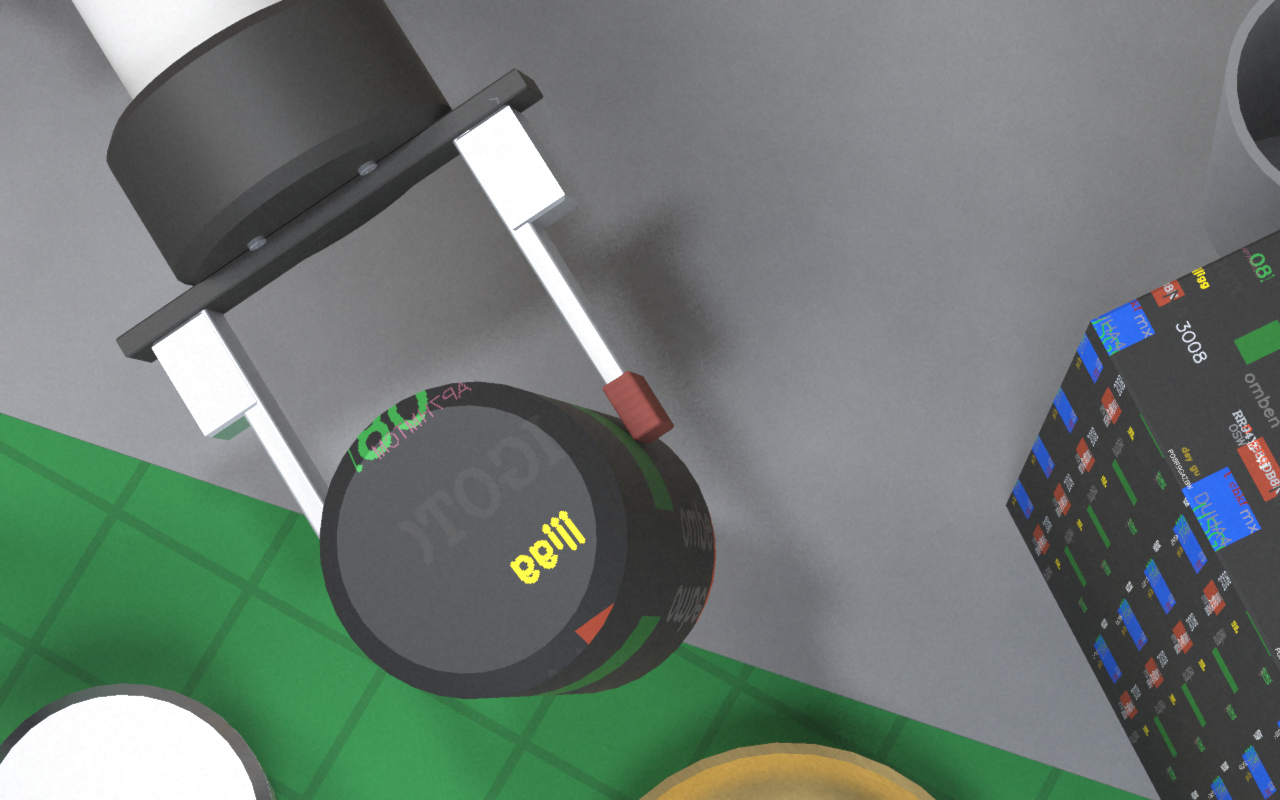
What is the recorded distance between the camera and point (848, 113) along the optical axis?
1.12 meters

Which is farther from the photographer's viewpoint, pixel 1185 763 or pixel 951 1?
pixel 951 1

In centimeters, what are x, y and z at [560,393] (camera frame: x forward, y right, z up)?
(110.3, -2.3, 0.2)

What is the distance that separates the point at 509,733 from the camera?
1.08 metres

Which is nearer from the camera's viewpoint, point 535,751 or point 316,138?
point 316,138

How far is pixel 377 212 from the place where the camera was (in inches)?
39.12

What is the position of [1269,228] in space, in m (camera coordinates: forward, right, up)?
(1.046, 0.174, 0.047)

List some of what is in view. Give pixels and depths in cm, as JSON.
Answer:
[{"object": "jar", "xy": [513, 545], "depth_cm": 87.5}]

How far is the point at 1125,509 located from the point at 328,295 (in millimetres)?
272

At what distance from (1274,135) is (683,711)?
24.5 cm

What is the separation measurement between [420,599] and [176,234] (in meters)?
0.12

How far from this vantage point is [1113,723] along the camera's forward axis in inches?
42.54

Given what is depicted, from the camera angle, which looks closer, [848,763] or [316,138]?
[316,138]

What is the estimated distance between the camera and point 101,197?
1117 mm

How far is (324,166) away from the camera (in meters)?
0.93

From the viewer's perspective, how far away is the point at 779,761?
41.66 inches

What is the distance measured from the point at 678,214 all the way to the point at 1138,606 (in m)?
0.21

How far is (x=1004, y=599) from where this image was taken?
1089mm
